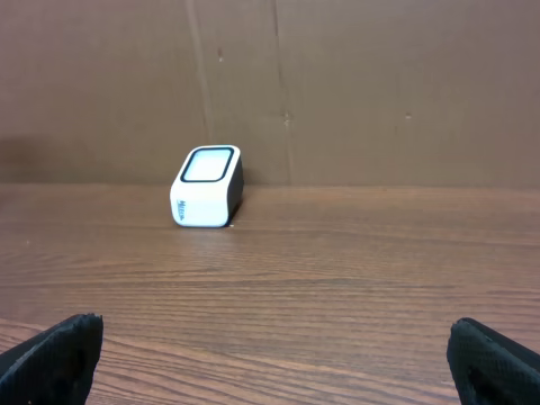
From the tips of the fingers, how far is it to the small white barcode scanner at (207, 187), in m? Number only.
0.441

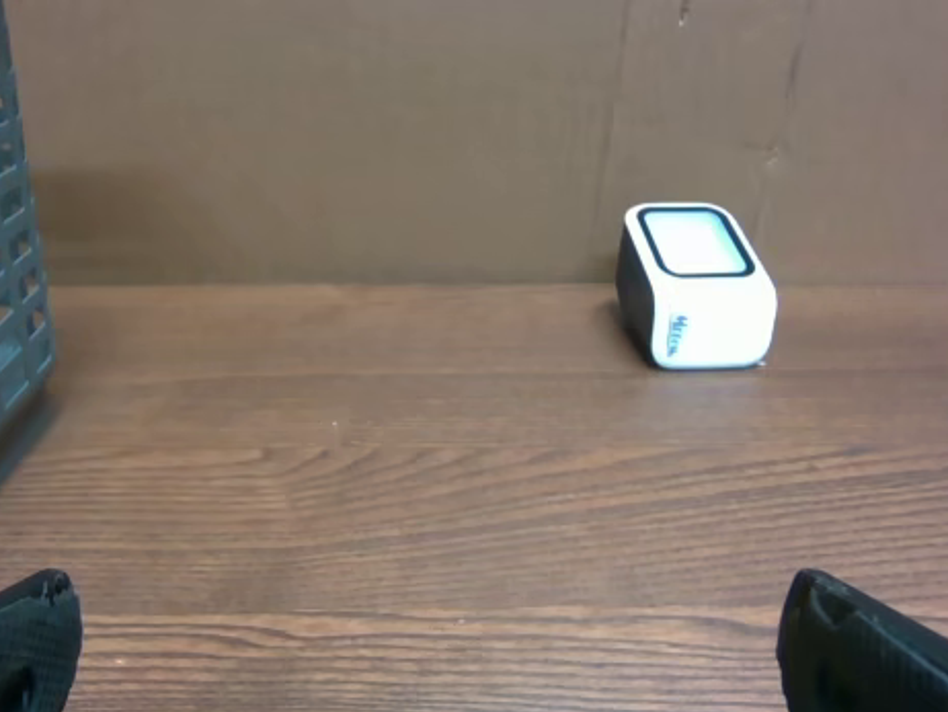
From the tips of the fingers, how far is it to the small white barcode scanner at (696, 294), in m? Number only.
0.422

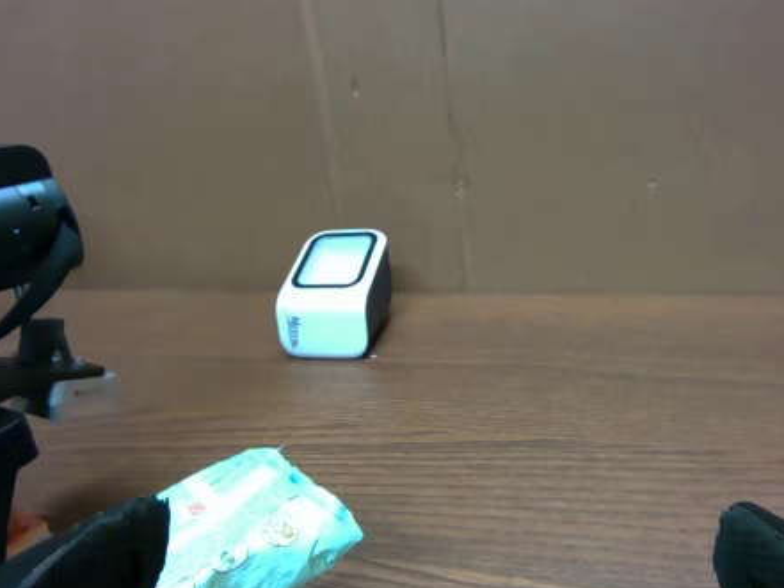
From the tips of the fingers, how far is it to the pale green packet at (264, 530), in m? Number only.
0.147

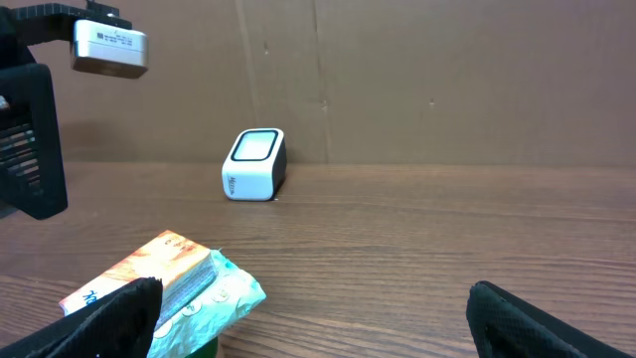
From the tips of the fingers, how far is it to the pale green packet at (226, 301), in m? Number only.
0.143

